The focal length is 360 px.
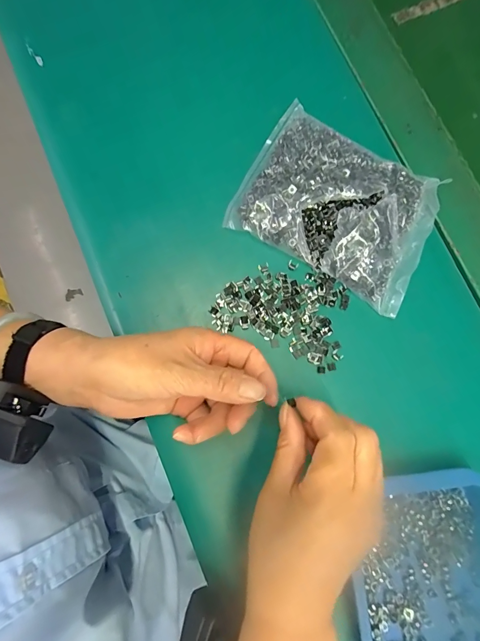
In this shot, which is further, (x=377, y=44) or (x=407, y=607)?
(x=377, y=44)

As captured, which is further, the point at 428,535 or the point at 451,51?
the point at 451,51

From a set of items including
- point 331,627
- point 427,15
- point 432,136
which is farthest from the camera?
point 427,15

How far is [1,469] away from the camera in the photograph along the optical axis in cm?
22.7

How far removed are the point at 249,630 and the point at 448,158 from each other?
1.314ft

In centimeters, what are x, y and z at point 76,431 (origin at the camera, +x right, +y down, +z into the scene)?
(-18.2, 12.3, 39.5)

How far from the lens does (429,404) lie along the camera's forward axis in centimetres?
33.5

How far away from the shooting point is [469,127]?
355mm

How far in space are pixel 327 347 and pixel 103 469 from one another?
255 mm

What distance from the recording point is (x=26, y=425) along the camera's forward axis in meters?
0.23

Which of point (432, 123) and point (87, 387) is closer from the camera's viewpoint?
point (87, 387)

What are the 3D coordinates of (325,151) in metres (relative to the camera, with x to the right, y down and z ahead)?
(0.074, -0.147, 0.310)

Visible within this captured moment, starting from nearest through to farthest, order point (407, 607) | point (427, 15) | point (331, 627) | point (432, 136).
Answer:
point (331, 627) < point (407, 607) < point (432, 136) < point (427, 15)

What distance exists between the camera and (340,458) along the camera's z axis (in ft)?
0.64

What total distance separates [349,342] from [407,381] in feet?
0.23

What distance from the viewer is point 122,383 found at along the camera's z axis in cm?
22.4

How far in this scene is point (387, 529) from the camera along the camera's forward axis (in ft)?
0.90

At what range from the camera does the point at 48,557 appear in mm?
218

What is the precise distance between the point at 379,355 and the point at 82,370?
0.26 metres

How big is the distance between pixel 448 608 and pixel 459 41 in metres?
0.52

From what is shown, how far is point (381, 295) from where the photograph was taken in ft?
0.99

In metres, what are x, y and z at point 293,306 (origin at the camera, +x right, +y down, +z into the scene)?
(0.046, -0.012, 0.305)

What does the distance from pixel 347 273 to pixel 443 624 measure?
0.28m
